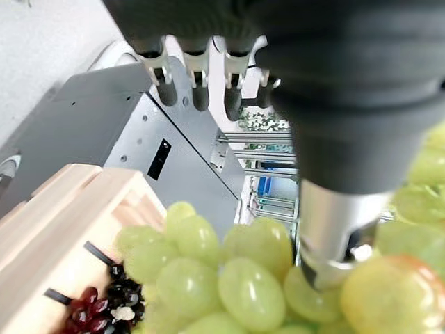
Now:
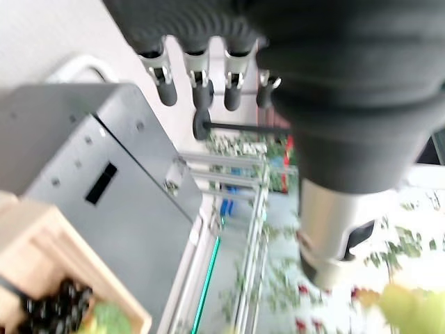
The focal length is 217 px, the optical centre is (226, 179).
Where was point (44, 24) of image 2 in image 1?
[82, 15]
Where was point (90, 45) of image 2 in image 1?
hidden
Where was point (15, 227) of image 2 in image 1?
[107, 192]
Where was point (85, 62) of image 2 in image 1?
[122, 49]
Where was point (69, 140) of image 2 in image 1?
[129, 118]
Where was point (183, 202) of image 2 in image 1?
[228, 180]
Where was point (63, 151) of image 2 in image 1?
[126, 129]
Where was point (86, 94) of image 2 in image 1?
[136, 74]
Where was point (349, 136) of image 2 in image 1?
on the gripper
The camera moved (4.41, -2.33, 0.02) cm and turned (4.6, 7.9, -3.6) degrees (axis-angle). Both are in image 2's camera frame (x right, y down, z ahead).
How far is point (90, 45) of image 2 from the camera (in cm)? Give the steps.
Match in image 1: hidden, so can't triangulate
Depth ≈ 82.8 cm
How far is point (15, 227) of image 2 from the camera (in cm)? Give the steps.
Match in image 1: (107, 192)
Lens distortion: small
Without the rotation = (107, 192) rotated by (-4.6, -7.9, 3.6) degrees = (62, 202)
Shift in x = 62 − 15 = 47 px
Pixels from centre = 62 − 226 = -164 px
Depth = (focal length × move right − pixels from centre × move ahead) ÷ shift = (217 × 4.41 − (-164) × 0.02) ÷ 47 = (956.97 − (-3.28)) ÷ 47 = 960.25 ÷ 47 = 20.4 cm
